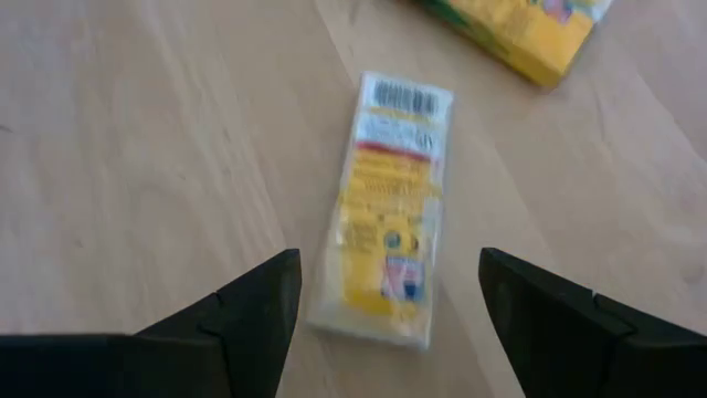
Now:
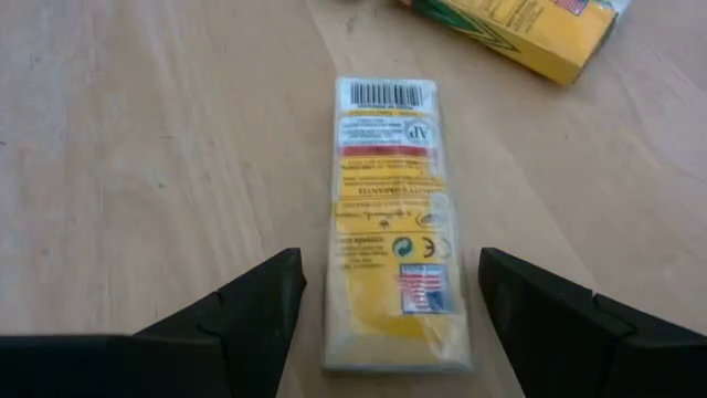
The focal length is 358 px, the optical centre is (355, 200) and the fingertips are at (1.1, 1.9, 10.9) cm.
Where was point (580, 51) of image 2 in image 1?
[563, 58]
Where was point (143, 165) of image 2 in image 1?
[160, 158]
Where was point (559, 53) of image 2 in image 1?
[545, 60]
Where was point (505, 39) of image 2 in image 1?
[498, 42]
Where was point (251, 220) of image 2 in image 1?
[270, 210]
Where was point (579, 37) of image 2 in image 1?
[563, 45]
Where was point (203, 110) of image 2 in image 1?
[215, 101]
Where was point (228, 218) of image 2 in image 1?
[249, 209]
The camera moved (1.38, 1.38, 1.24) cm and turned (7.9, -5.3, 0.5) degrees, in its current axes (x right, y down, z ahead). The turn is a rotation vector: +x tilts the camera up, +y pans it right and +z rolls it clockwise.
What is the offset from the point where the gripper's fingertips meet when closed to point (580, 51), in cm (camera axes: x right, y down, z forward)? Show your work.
In image 1: (563, 58)
Lens distortion: small
Without the rotation = (563, 58) rotated by (-7.9, 5.3, -0.5) degrees = (598, 104)
Shift in y = 104 - 51 = 53 px
Pixels from centre = 104 - 200 = -96 px
Depth = (focal length · move down - pixels from centre · move ahead) / shift = (358 · 1.38 - (-96) · 1.24) / 53 = (494.04 - (-119.04)) / 53 = 613.08 / 53 = 11.6 cm
Right of the camera = (x - centre x) · depth / focal length = (580 - 355) · 11.6 / 358 = 7.3 cm
Down from the camera = (y - centre y) · depth / focal length = (51 - 200) · 11.6 / 358 = -4.8 cm
From the fingertips = (right, down, depth) - fingertips = (7.3, -4.8, 11.6) - (1.1, 1.9, 10.9) = (6.2, -6.7, 0.7) cm
Would closing now pinch that exact spot? no
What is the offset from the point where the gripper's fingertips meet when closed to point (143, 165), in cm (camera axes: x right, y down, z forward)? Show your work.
In image 1: (160, 158)
Lens distortion: small
Without the rotation = (160, 158) rotated by (-7.9, 5.3, -0.5) degrees = (202, 210)
Shift in x = 202 - 143 = 59 px
Pixels from centre = 202 - 355 = -153 px
Depth = (focal length · move right - pixels from centre · move ahead) / shift = (358 · 1.38 - (-153) · 1.24) / 59 = (494.04 - (-189.72)) / 59 = 683.76 / 59 = 11.6 cm
Right of the camera = (x - centre x) · depth / focal length = (143 - 355) · 11.6 / 358 = -6.9 cm
Down from the camera = (y - centre y) · depth / focal length = (165 - 200) · 11.6 / 358 = -1.1 cm
From the fingertips = (right, down, depth) - fingertips = (-6.9, -1.1, 11.6) - (1.1, 1.9, 10.9) = (-8.0, -3.0, 0.7) cm
Would closing now pinch that exact spot? no
